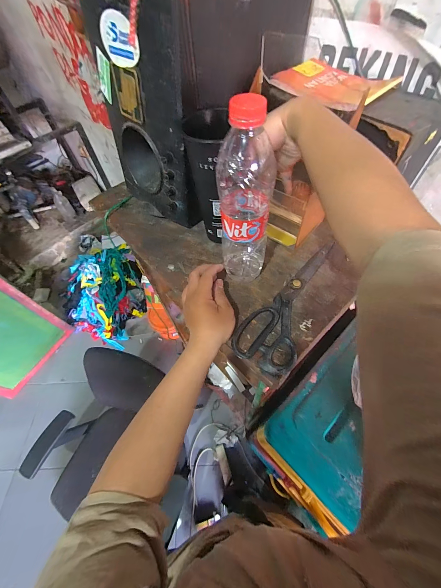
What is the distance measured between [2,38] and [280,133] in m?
2.31

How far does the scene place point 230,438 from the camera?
117.7 centimetres

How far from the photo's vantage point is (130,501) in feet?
0.75

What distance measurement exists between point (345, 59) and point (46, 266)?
2.04 meters

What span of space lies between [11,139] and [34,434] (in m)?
1.50

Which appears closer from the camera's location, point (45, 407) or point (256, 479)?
point (256, 479)

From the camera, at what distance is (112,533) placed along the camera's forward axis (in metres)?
0.20

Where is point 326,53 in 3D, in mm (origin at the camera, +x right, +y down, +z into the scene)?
(178, -405, 404)

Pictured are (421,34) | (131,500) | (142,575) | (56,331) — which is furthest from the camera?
(56,331)

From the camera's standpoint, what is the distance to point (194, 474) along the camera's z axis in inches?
44.12

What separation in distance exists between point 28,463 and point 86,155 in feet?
6.05

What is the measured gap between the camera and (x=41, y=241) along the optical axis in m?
1.77

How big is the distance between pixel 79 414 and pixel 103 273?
2.601 ft

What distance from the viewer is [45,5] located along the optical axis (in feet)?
3.30

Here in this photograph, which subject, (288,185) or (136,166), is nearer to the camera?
(288,185)

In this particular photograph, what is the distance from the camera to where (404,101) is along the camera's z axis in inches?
12.90

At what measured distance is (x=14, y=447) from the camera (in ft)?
3.98

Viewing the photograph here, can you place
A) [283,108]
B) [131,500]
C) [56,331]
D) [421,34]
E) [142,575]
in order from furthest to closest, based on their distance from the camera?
[56,331], [421,34], [283,108], [131,500], [142,575]

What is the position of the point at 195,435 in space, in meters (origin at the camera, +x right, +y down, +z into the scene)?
(-0.123, 0.712, 1.208)

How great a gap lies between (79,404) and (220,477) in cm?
80.7

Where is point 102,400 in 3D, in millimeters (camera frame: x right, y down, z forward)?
(-477, 431, 971)

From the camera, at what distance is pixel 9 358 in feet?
4.26

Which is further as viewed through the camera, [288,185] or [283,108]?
[288,185]
